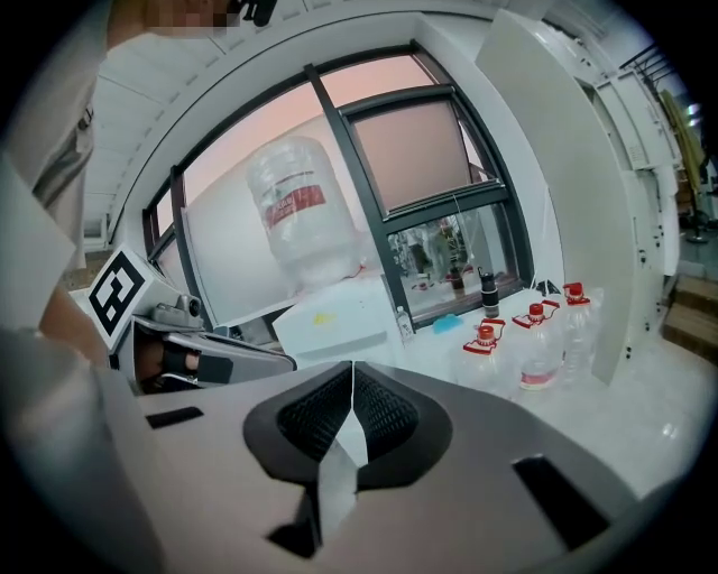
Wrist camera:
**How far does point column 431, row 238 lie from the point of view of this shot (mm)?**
1131 millimetres

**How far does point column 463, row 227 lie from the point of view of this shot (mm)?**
1095 millimetres

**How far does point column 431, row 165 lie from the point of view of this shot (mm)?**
937 millimetres

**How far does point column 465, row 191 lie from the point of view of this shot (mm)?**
836 millimetres

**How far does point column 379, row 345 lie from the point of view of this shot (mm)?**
397 millimetres

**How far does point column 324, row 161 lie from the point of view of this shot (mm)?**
423 millimetres

